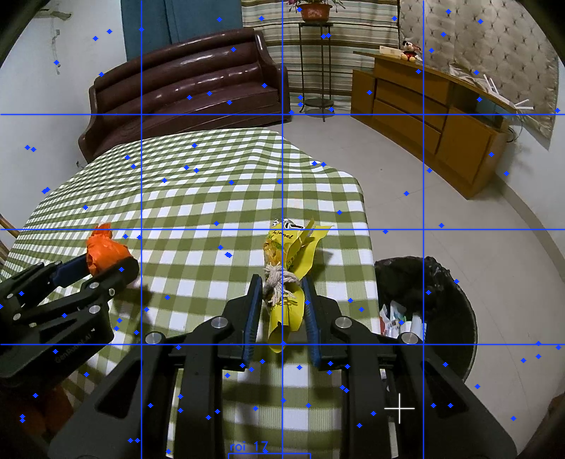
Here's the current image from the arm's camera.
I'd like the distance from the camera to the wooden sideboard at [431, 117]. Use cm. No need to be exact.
100 cm
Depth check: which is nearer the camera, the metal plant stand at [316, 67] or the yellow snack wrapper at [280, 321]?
The yellow snack wrapper
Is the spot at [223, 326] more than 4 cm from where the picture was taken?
Yes
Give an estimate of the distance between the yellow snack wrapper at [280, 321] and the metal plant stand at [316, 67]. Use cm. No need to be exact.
215 cm
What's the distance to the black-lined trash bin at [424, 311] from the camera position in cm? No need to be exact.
27 cm
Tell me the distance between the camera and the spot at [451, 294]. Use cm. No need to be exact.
23 cm
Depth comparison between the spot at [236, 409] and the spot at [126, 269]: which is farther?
The spot at [126, 269]
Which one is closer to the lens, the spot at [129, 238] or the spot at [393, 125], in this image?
The spot at [129, 238]
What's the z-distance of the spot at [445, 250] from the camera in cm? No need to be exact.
79 cm
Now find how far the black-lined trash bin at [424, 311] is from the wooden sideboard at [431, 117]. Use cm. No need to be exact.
130 cm
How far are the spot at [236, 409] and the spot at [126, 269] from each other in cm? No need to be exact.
12 cm
